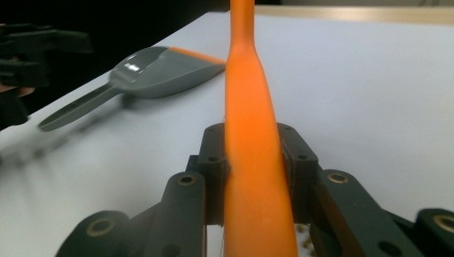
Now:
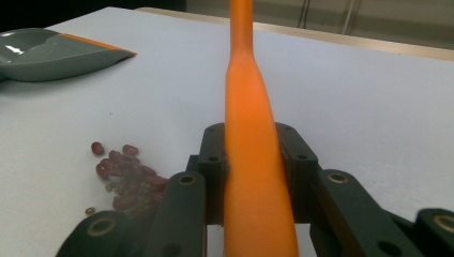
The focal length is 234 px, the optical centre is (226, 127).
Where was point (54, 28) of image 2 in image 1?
[162, 43]
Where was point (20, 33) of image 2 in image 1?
[140, 54]
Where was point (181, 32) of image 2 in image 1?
[276, 33]
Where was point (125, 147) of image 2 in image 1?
hidden
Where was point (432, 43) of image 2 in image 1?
out of view
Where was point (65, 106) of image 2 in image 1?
[175, 123]
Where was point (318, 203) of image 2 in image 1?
on the gripper
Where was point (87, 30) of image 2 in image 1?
[188, 41]
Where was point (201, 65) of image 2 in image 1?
[300, 73]
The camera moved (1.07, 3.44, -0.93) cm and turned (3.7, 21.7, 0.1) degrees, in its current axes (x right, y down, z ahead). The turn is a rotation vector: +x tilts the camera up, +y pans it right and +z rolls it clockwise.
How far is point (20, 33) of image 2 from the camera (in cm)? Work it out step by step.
In image 1: (140, 54)
Lens distortion: small
Corrected for the turn = (140, 54) rotated by (-3.7, -21.7, -0.1) degrees = (20, 54)
Parallax in y = 54 - 33 = 21 px
Pixels from centre = 54 - 127 = -73 px
Depth = (focal length * move down - pixels from centre * move ahead) / parallax = (234 * 3.44 - (-73) * (-0.93)) / 21 = (804.96 - 67.89) / 21 = 737.07 / 21 = 35.1 cm
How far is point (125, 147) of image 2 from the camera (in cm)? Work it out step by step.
In image 1: hidden, so can't triangulate
Depth by eye ≈ 19.5 cm
